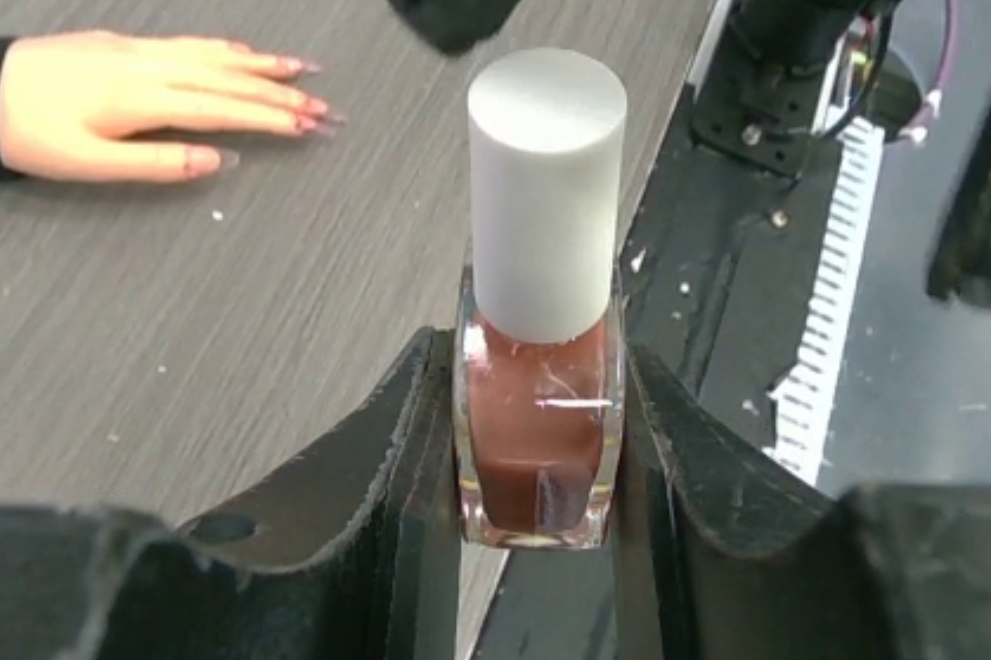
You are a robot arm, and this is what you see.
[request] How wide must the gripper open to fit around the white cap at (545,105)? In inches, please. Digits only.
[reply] 0.6
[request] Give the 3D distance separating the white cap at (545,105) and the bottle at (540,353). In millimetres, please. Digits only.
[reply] 31
